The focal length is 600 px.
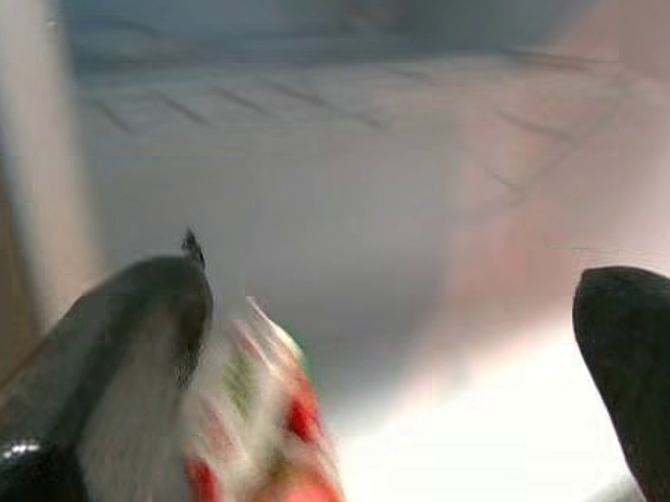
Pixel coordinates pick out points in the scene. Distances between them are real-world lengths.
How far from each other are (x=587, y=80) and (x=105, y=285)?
0.380m

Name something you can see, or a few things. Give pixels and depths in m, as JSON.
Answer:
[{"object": "pouch", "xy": [259, 460], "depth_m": 0.224}]

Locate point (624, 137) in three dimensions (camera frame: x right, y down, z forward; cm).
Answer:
(18.6, -7.3, 37.7)

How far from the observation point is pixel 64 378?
0.063m

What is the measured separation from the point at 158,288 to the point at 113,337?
0.015 m

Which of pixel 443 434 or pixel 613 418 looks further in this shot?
pixel 443 434

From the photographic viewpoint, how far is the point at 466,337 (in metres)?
0.418

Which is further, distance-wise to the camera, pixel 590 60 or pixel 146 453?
pixel 590 60

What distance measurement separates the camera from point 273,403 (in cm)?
22.1

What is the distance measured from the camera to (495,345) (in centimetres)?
41.1

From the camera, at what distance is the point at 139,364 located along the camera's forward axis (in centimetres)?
7.2

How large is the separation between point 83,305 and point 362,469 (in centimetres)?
26.8

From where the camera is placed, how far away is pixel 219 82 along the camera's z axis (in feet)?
1.028

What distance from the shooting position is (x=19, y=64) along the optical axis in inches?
3.85

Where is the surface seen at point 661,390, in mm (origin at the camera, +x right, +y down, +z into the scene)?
(42, 18, 76)

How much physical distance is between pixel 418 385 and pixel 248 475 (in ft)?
0.568

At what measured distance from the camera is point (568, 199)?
0.427 m
